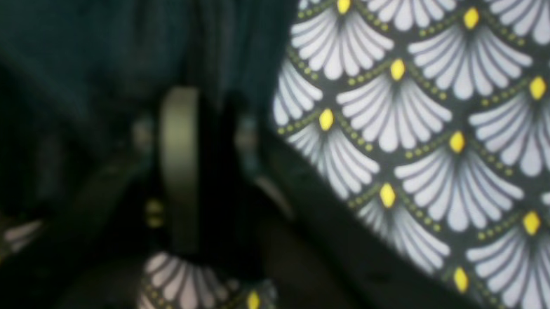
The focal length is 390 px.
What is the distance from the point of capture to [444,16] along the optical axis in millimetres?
149

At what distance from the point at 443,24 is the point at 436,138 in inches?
1.65

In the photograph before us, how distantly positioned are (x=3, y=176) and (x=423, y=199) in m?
0.136

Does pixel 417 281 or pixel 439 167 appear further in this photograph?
pixel 439 167

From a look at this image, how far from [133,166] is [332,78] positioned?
8.3 centimetres

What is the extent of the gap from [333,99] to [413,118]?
0.028m

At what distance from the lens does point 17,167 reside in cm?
10.8

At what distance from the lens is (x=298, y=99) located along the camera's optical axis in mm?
138

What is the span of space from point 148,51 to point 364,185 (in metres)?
0.085

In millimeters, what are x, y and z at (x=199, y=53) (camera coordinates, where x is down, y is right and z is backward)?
(-32, -24, -121)

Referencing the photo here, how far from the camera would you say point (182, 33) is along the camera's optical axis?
12.1 cm

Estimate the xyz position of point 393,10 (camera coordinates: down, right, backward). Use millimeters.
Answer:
(-52, 42, -148)

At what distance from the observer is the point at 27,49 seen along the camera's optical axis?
10.7 cm

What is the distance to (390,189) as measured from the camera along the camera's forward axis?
0.454ft

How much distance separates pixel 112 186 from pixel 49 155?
0.048 m

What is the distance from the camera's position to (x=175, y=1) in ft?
0.400

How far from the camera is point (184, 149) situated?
9.4 cm

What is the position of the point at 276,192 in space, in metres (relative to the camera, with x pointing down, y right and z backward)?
(0.008, 0.000, -0.080)

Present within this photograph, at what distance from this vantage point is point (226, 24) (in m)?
0.121

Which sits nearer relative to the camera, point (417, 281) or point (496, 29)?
point (417, 281)
